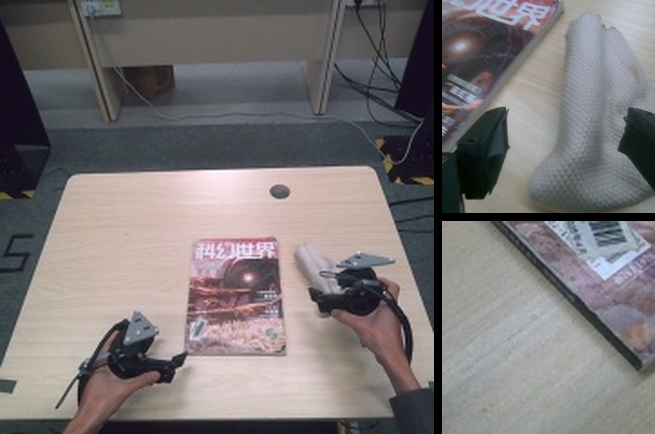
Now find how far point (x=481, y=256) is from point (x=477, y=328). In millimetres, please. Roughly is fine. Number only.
25
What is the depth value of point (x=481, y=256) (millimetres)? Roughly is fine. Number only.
140
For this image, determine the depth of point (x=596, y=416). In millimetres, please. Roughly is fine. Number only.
122
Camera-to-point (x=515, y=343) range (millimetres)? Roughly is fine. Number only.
129
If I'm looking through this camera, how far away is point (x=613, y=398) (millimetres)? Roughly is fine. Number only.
124
